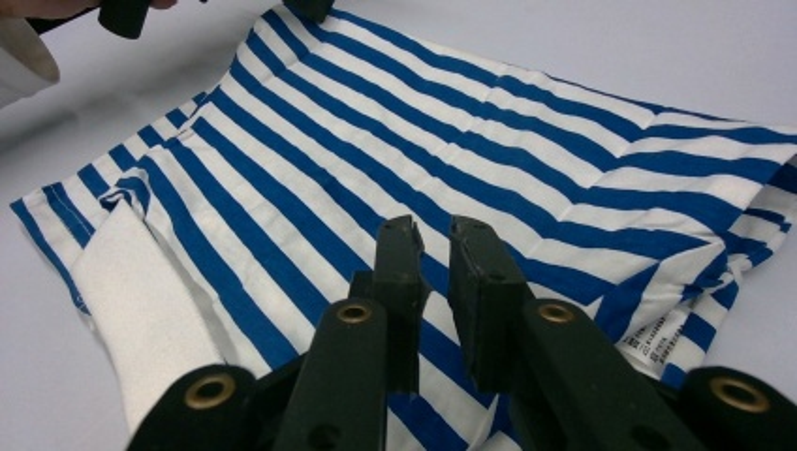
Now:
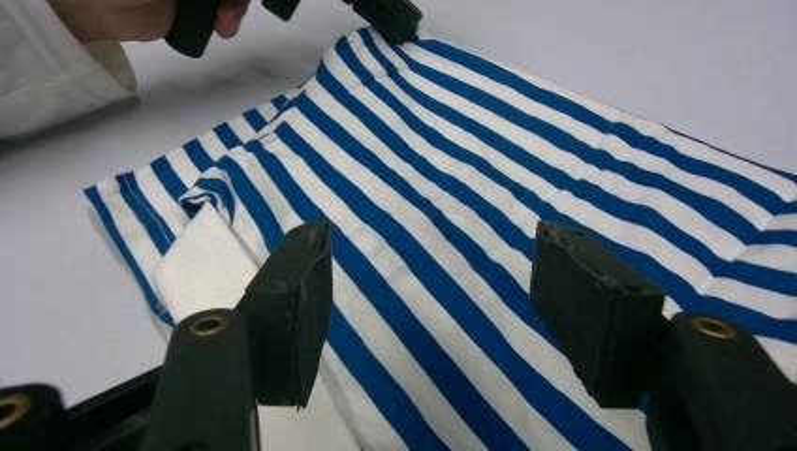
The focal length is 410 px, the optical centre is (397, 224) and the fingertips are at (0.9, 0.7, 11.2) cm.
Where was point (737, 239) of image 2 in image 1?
[596, 168]
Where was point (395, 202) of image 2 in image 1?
[293, 175]
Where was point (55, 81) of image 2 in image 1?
out of view
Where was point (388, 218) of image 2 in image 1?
[284, 191]
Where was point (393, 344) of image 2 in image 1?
[281, 301]
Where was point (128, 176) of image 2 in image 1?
[56, 187]
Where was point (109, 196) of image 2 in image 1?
[36, 207]
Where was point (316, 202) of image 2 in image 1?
[225, 185]
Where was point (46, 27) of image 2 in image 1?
out of view
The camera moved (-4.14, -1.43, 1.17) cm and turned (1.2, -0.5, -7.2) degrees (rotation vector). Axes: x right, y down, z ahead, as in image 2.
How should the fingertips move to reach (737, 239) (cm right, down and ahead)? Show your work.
In image 1: (596, 168)
Lens distortion: small
Without the rotation = (596, 168) rotated by (-1.2, 0.5, 7.2) degrees = (605, 202)
Parallax in x = 605 - 737 = -132 px
Pixels from centre = 605 - 397 = 208 px
Depth = (focal length * move right - pixels from centre * move ahead) / parallax = (410 * (-4.14) - 208 * 1.17) / (-132) = (-1697.4 - 243.36) / (-132) = -1940.76 / (-132) = 14.7 cm
Right of the camera = (x - centre x) * depth / focal length = (737 - 397) * 14.7 / 410 = 12.2 cm
Down from the camera = (y - centre y) * depth / focal length = (239 - 224) * 14.7 / 410 = 0.5 cm
Offset = (right, down, depth) - fingertips = (12.2, 0.5, 14.7) - (0.9, 0.7, 11.2) = (11.3, -0.2, 3.5) cm
Would the fingertips close on that exact spot? no
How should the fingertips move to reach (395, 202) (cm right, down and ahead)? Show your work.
In image 1: (293, 175)
Lens distortion: small
Without the rotation = (293, 175) rotated by (-1.2, 0.5, 7.2) degrees = (303, 171)
Parallax in x = 303 - 395 = -92 px
Pixels from centre = 303 - 397 = -94 px
Depth = (focal length * move right - pixels from centre * move ahead) / parallax = (410 * (-4.14) - (-94) * 1.17) / (-92) = (-1697.4 - (-109.98)) / (-92) = -1587.42 / (-92) = 17.3 cm
Right of the camera = (x - centre x) * depth / focal length = (395 - 397) * 17.3 / 410 = -0.1 cm
Down from the camera = (y - centre y) * depth / focal length = (202 - 224) * 17.3 / 410 = -0.9 cm
Offset = (right, down, depth) - fingertips = (-0.1, -0.9, 17.3) - (0.9, 0.7, 11.2) = (-1.0, -1.6, 6.1) cm
Would the fingertips close on that exact spot? no
